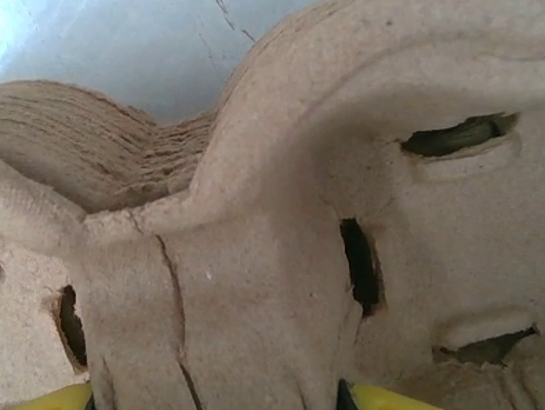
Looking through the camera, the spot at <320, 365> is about 0.079 m away.
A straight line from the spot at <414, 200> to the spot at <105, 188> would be 0.056 m long.
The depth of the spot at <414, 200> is 0.101 m.
